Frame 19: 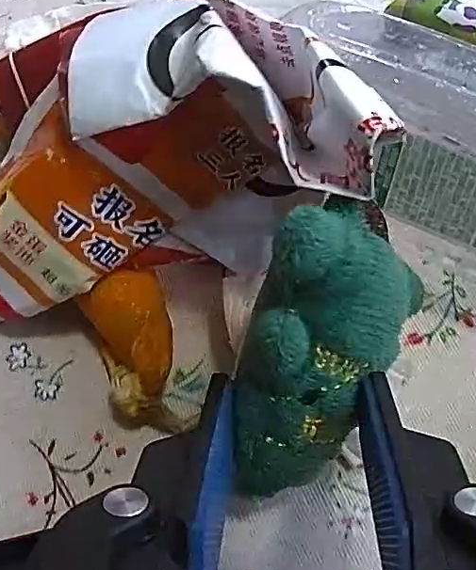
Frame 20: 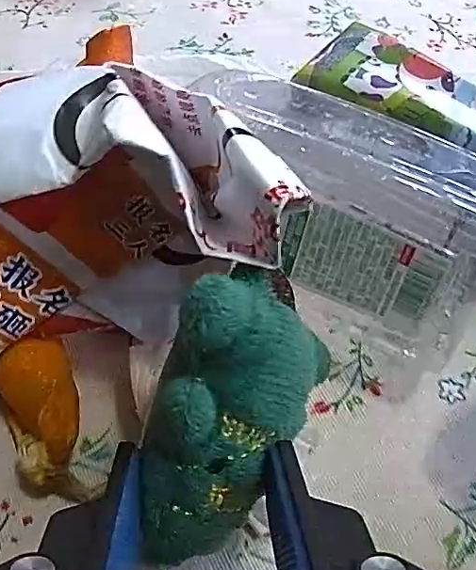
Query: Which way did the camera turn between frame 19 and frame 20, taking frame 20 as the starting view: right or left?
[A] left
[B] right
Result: A
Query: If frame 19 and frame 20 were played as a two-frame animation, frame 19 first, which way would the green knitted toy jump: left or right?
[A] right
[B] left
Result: B
